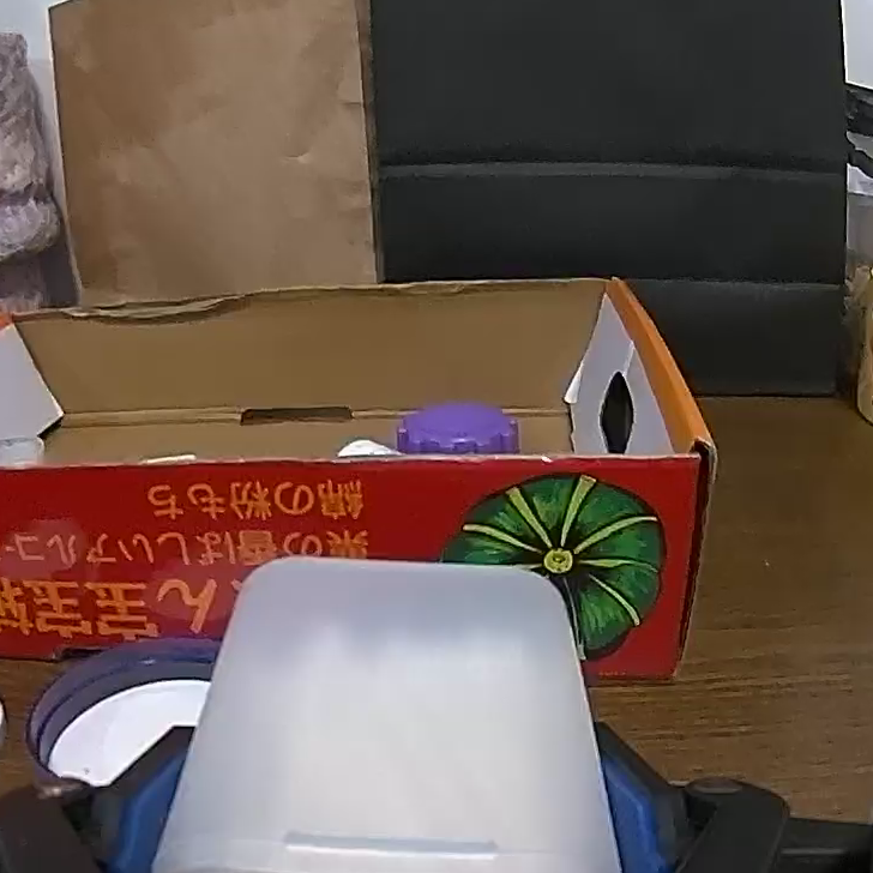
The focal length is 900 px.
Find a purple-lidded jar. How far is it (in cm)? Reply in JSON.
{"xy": [461, 429], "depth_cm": 38.3}
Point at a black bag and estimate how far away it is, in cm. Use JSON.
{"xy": [604, 100], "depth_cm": 41.0}
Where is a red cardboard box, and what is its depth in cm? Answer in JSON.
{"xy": [197, 555], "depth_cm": 24.2}
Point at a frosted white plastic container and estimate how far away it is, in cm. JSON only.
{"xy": [389, 747], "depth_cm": 9.7}
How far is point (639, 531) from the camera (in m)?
0.22
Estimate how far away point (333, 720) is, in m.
0.10
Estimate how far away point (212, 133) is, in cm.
47.8
